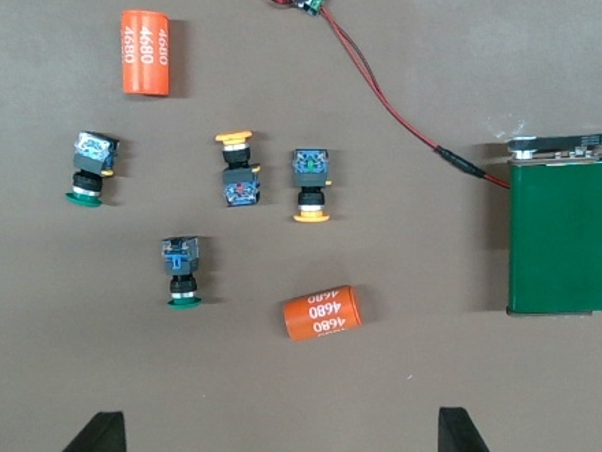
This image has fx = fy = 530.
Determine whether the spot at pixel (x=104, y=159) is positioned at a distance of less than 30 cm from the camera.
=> no
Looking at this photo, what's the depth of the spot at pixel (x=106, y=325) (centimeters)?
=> 64.4 cm
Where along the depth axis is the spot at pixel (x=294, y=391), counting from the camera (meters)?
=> 0.642 m
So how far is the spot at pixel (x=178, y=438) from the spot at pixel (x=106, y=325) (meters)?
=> 0.169 m
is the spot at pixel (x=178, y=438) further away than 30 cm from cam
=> yes
